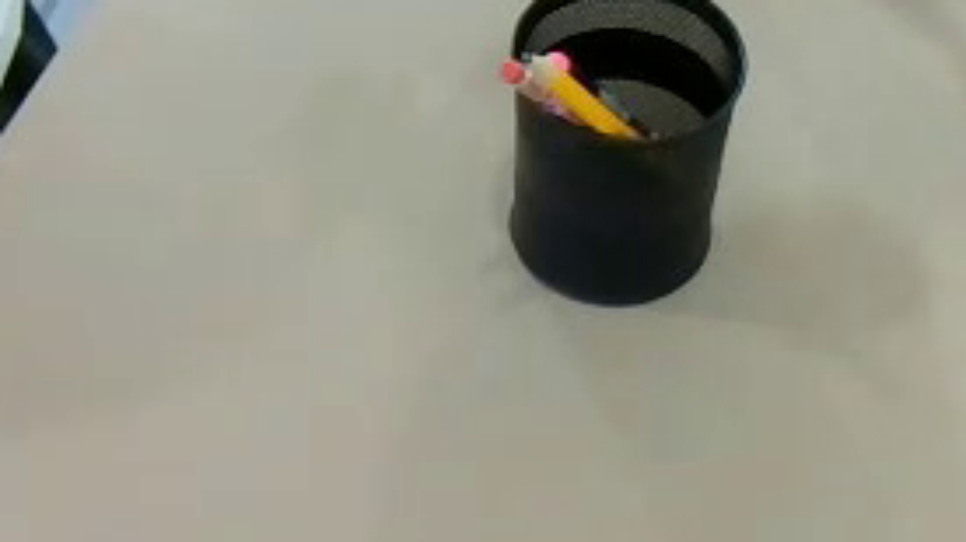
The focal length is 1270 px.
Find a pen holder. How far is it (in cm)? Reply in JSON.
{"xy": [610, 208], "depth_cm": 44.8}
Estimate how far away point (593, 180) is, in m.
0.438
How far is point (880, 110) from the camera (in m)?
0.550
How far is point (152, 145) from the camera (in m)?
0.550
